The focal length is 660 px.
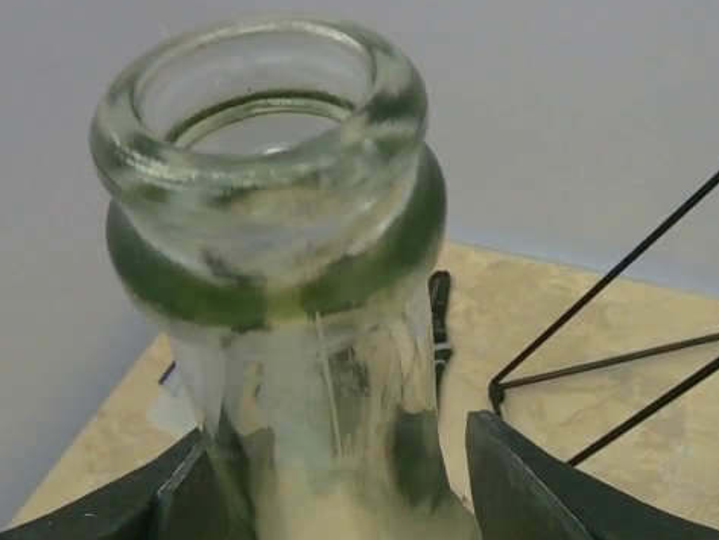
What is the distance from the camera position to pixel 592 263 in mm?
525

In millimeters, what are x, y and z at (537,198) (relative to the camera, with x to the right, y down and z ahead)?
(139, -56, 514)

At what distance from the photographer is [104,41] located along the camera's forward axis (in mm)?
555

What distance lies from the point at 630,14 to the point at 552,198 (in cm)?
16.1

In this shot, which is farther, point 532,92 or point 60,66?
point 60,66

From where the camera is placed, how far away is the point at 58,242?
561mm

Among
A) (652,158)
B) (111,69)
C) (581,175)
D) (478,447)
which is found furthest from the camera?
(111,69)

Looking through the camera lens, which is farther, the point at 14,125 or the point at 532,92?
the point at 14,125

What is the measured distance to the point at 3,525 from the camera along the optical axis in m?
0.559

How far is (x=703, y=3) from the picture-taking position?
348 millimetres

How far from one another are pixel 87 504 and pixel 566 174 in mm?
449

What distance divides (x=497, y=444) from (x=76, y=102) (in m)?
0.532

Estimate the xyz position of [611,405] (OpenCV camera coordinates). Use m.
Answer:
(0.172, 0.092, 0.448)

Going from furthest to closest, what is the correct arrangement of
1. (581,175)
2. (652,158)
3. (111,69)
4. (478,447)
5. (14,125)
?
(111,69) > (14,125) > (581,175) > (652,158) > (478,447)

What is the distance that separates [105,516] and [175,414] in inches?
17.67

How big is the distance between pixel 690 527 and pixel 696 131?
38.7cm

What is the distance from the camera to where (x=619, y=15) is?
0.376 m

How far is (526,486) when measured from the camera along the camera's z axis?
0.315ft

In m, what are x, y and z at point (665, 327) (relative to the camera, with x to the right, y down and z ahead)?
(0.220, 0.041, 0.472)

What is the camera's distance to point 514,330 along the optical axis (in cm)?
51.0

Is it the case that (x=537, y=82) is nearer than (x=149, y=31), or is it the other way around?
(x=537, y=82)

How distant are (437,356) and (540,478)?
408 mm

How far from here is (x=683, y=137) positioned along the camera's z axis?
0.412 meters
